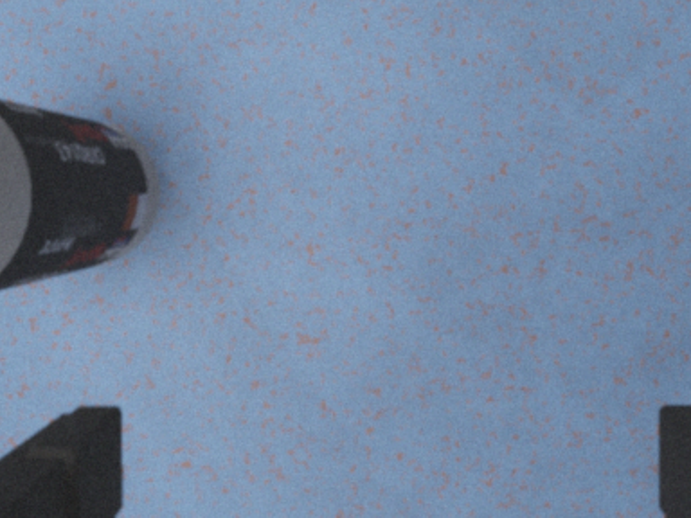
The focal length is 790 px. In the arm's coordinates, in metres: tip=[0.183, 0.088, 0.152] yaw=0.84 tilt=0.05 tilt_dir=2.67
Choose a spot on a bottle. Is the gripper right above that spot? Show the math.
Bottle: at (20, 195)
Where the gripper would land: (394, 319)
Gap right in the image ~ -0.087 m
Gap up in the image ~ 0.046 m
Image right, in the arm's axes = (cos(yaw), sin(yaw)) = (cos(0.84), sin(0.84)) = (0.667, 0.745)
Image up, in the arm's axes = (-sin(yaw), cos(yaw)) = (-0.745, 0.667)
Move = gap right * image right + gap up * image up = -0.087 * (0.667, 0.745) + 0.046 * (-0.745, 0.667) = (-0.092, -0.034) m
New position = tip + move = (0.183, 0.088) + (-0.092, -0.034) = (0.091, 0.054) m
Length of the move = sqrt((-0.092)**2 + (-0.034)**2) = 0.098 m
Lined up (within 0.02 m)? 0.098 >= 0.02, so no
